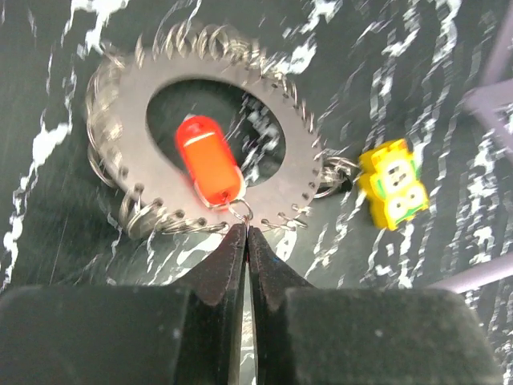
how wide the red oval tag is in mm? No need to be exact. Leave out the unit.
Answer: 29
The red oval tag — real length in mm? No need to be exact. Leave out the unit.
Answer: 56
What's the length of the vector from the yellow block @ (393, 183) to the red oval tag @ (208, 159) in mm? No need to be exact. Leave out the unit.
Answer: 174
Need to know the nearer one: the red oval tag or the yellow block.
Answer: red oval tag
